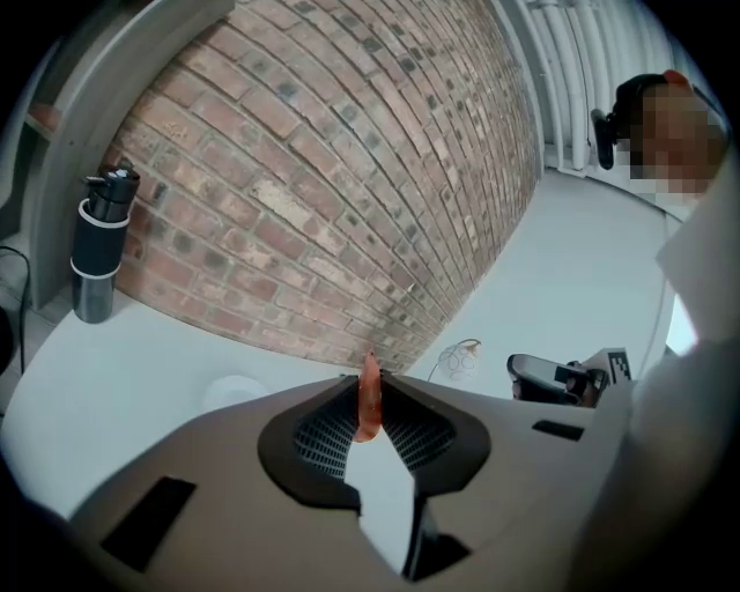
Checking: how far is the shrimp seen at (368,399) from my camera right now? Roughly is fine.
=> 103 millimeters
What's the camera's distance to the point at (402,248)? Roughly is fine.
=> 514 millimeters
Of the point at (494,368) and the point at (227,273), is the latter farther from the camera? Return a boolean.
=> false
